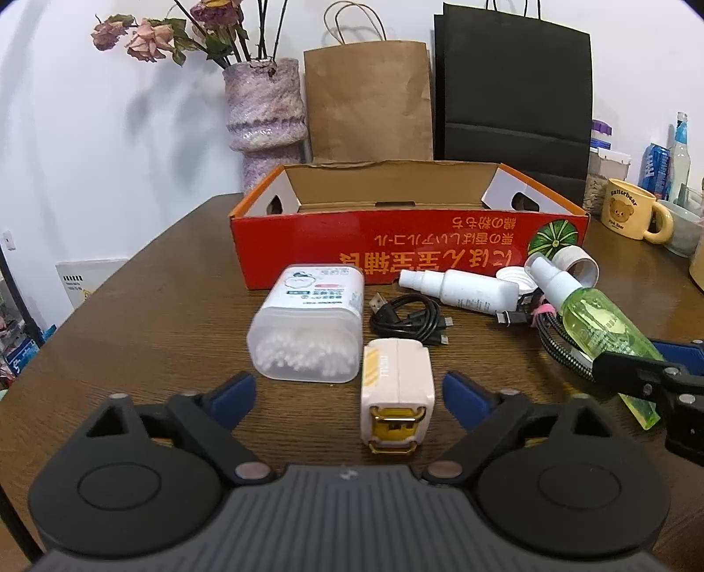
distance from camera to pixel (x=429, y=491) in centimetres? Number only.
5.3
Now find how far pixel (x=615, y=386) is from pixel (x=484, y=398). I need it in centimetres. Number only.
8.3
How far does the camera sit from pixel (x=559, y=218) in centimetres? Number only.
24.5
